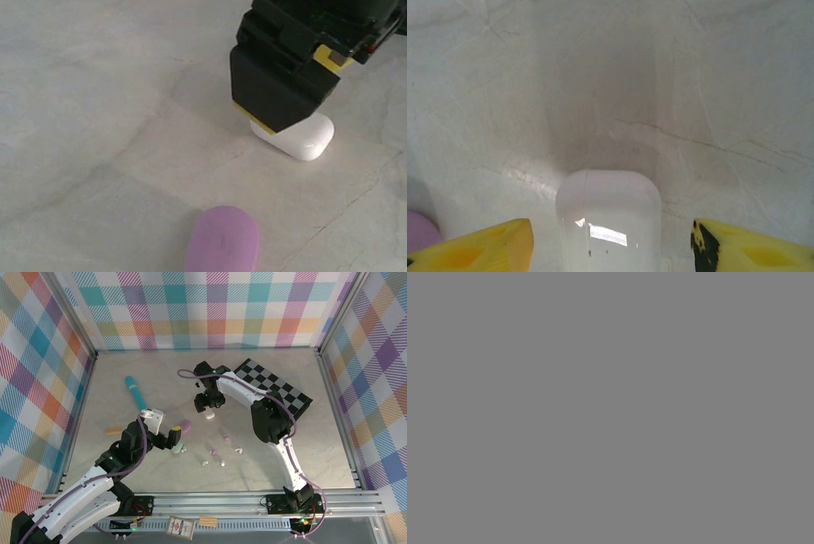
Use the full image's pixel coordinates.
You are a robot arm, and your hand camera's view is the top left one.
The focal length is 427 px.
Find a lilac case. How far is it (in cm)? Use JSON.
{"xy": [222, 253], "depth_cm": 24.8}
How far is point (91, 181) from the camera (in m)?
0.304
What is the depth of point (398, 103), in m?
0.361
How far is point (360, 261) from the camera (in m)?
0.273
